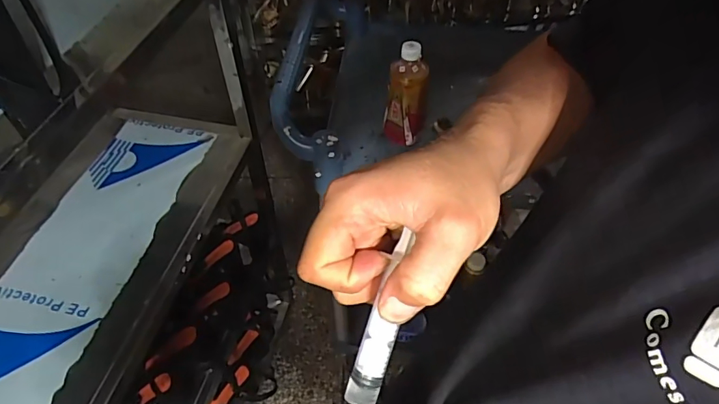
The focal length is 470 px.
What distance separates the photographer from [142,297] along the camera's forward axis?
0.706m

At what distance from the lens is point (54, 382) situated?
2.060ft

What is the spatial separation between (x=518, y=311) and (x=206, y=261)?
2.784 feet

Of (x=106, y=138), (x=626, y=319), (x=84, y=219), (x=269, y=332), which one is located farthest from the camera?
(x=269, y=332)

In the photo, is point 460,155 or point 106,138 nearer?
point 460,155

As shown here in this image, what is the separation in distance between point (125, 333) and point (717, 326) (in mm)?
698

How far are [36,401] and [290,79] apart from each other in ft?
1.901

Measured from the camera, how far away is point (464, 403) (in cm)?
29.9

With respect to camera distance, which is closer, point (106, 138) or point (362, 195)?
point (362, 195)

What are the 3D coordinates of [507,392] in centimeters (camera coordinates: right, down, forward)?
(8.3, 10.8, 26.6)

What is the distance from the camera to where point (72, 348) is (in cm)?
65.3

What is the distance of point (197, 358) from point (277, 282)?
384 millimetres

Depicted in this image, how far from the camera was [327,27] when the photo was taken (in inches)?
64.73

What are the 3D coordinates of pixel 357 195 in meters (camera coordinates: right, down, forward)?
(-0.001, -0.003, 0.240)

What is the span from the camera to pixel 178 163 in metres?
0.874

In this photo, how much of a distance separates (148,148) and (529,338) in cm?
82.2

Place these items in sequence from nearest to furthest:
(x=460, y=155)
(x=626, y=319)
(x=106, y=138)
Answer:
(x=626, y=319) → (x=460, y=155) → (x=106, y=138)

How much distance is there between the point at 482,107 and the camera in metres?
0.305

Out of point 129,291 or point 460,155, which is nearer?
point 460,155

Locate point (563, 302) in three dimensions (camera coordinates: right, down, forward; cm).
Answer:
(10.8, 5.3, 25.0)

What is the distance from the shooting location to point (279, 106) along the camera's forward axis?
742mm

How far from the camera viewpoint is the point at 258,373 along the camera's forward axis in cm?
136.7

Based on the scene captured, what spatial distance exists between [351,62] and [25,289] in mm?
813
